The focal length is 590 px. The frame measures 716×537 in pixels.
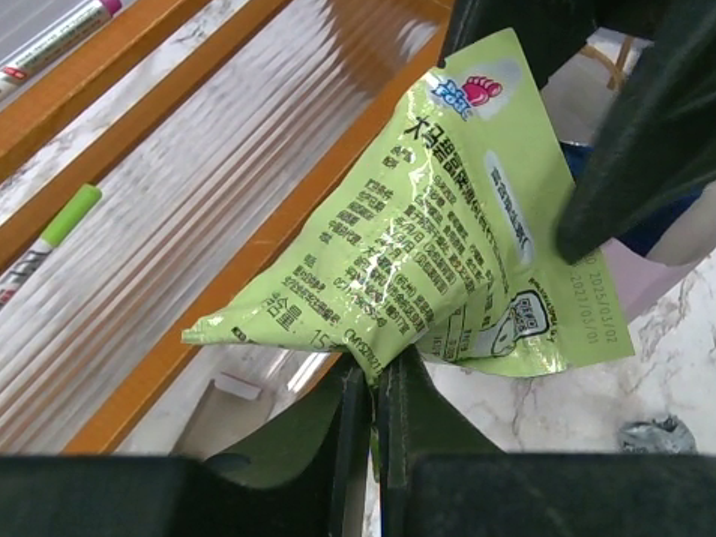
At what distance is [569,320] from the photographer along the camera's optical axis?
14.9 centimetres

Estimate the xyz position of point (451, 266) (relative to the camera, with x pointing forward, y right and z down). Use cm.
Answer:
(12.5, 2.0, 0.0)

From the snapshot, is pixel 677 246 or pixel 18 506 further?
pixel 677 246

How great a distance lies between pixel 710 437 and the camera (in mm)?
437

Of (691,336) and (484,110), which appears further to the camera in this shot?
(691,336)

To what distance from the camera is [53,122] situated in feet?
0.741

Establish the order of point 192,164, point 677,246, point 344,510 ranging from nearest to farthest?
point 344,510
point 677,246
point 192,164

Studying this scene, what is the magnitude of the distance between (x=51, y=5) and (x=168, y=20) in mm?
50

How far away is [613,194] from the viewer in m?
0.126

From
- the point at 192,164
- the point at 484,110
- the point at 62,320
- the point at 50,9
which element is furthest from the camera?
the point at 192,164

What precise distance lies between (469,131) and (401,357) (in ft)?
0.176

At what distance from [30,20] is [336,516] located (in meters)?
0.257

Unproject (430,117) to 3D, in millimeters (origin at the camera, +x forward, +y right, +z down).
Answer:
(128, 16, -33)

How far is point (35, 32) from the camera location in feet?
0.801

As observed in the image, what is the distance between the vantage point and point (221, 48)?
415mm

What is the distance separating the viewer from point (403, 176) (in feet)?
0.409

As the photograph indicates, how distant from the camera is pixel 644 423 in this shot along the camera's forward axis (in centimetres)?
42.9

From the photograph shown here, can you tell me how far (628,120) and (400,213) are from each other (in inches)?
2.03

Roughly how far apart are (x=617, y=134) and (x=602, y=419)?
385 millimetres

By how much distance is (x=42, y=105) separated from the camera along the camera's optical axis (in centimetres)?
22.6

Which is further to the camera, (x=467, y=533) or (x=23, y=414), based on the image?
(x=23, y=414)

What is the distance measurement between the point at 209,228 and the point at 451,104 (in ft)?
1.425

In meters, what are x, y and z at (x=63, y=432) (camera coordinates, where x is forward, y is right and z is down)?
(0.467, -0.225, 0.126)
